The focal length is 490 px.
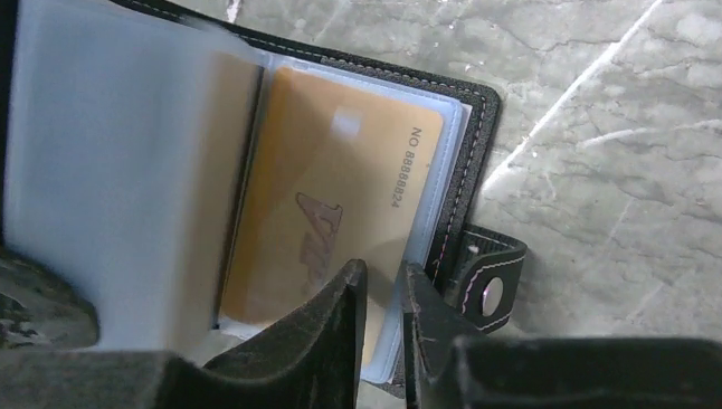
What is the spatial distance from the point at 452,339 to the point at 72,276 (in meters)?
0.089

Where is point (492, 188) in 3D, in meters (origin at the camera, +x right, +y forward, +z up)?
(0.040, 0.143, 0.005)

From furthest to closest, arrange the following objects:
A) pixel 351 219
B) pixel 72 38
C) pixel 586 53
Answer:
pixel 351 219
pixel 586 53
pixel 72 38

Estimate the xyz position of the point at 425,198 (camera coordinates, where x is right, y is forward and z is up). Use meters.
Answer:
(0.020, 0.147, 0.002)

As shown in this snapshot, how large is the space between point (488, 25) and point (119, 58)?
0.098 metres

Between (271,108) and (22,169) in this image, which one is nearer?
(22,169)

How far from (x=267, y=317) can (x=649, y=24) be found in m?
0.146

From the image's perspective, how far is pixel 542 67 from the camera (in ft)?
0.440

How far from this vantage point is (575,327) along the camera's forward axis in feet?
0.436

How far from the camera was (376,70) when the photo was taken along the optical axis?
6.11 inches

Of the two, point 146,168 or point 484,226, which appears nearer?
point 146,168

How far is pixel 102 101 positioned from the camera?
0.349 ft

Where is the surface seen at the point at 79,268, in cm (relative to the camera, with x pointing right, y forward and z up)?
(-6.4, 11.6, -1.5)

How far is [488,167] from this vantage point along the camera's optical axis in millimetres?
143

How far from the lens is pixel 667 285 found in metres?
0.120

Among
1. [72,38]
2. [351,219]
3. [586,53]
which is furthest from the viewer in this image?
[351,219]

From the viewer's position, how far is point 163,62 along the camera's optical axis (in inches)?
4.25

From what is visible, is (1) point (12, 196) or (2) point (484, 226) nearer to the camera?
(1) point (12, 196)

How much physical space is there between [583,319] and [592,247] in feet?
0.068

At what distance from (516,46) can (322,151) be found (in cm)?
6.6

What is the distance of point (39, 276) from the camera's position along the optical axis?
0.367ft

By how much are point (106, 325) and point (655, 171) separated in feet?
0.471

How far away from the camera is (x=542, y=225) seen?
5.36 inches
